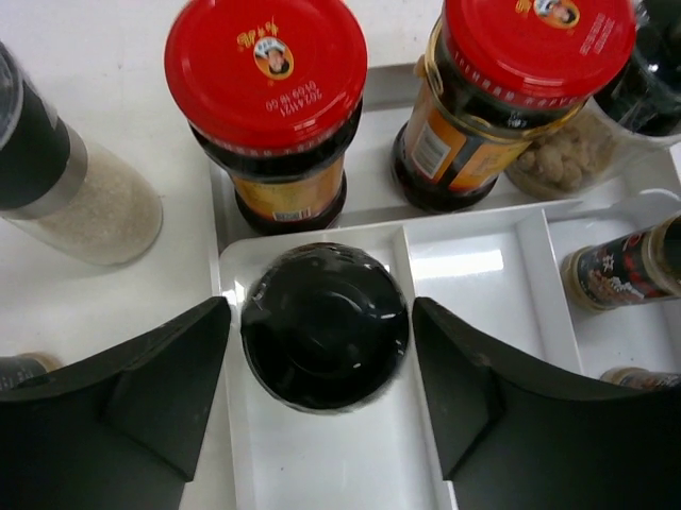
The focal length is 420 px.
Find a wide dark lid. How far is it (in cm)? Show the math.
Position in the image: (325, 319)
Edge pixels: (269, 392), (380, 263)
Size in the image = sqrt((380 - 269)**2 + (392 - 263)**2) = 170 px
Actual size ~ 5.7 cm
Distance = focal length * actual size / size in the image = 420 * 5.7 / 170 = 14.1 cm
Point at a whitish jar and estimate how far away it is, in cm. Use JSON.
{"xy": [69, 193], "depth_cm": 17.8}
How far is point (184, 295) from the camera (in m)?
0.251
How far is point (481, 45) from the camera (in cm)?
13.5
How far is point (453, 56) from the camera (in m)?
0.143
